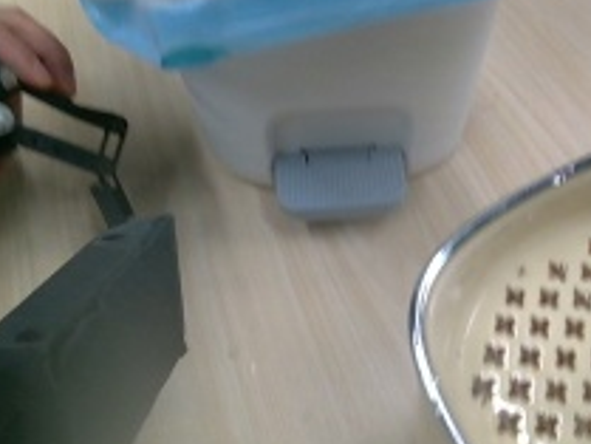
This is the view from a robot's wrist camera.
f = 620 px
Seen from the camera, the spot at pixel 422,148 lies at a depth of 332 mm.
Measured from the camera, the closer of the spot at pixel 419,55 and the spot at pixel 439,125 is the spot at pixel 419,55.
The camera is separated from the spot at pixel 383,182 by 318 mm.
